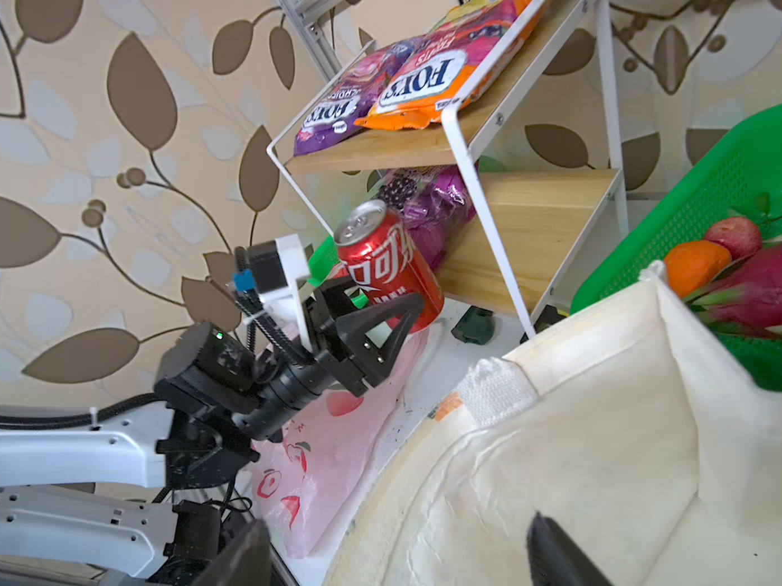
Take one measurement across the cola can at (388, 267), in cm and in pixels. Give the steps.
Physical size: about 6.2 cm
Opposite edges: (359, 285), (418, 251)
Size in pixels = sqrt((418 - 359)^2 + (285 - 251)^2) = 68 px
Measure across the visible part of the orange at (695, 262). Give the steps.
Physical size: about 4.8 cm
Opposite edges: (684, 243), (707, 283)
Size in pixels = sqrt((707 - 684)^2 + (283 - 243)^2) = 46 px
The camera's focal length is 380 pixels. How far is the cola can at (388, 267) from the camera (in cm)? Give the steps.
Depth = focal length * physical size / size in pixels = 380 * 6.2 / 68 = 34.6 cm
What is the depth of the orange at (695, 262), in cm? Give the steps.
Depth = focal length * physical size / size in pixels = 380 * 4.8 / 46 = 39.7 cm
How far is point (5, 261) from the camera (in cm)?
54.8
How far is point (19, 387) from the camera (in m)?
0.584
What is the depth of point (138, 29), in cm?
59.2
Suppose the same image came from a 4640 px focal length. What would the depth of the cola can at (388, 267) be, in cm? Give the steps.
Depth = focal length * physical size / size in pixels = 4640 * 6.2 / 68 = 423.1 cm
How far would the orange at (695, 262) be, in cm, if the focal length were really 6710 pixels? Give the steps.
Depth = focal length * physical size / size in pixels = 6710 * 4.8 / 46 = 700.2 cm
